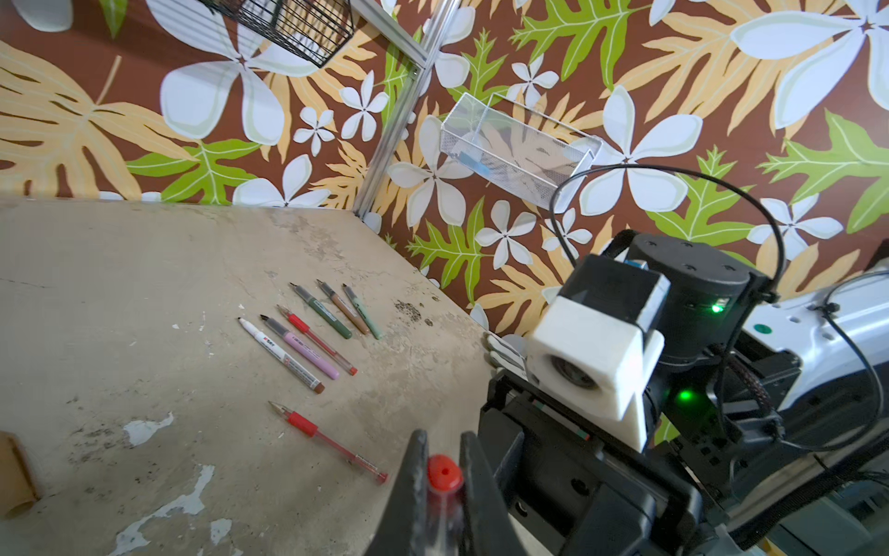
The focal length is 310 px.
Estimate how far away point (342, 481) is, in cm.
29.3
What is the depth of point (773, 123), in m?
0.49
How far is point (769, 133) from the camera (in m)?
0.49
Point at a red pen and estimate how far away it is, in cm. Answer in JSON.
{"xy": [297, 323], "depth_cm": 40.6}
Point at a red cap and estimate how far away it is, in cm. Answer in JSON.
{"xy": [446, 476], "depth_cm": 7.6}
